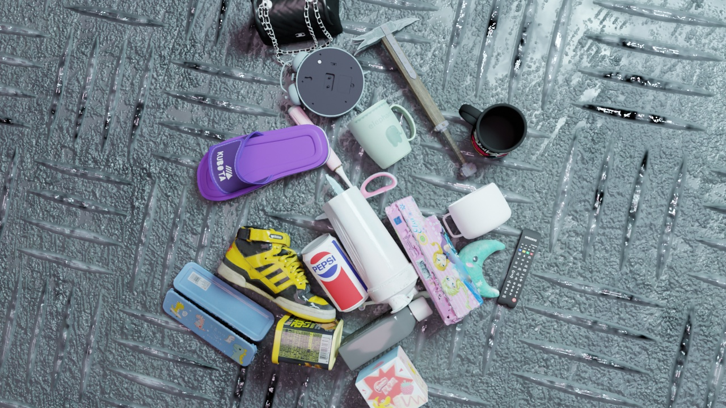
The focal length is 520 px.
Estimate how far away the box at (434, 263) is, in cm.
90.4
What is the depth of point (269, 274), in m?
0.90
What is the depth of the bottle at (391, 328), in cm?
92.7
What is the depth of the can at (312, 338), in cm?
92.0
